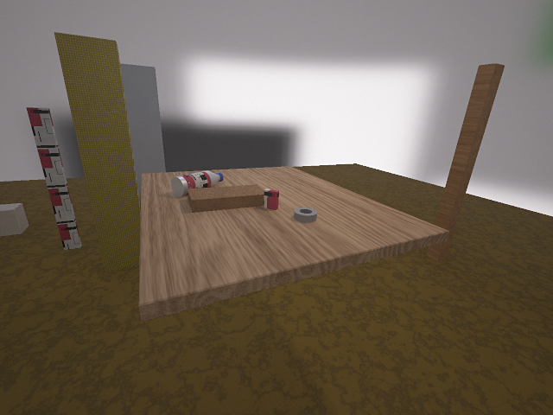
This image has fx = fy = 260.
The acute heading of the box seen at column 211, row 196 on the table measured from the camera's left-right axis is 23°.
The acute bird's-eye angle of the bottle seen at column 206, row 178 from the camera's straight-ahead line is 33°.
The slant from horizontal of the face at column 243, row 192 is 2°.
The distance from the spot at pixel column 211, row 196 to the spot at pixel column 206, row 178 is 15.6 centimetres.
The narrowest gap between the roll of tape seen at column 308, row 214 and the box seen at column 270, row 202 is 5.9 centimetres.
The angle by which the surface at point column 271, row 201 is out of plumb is 1°.
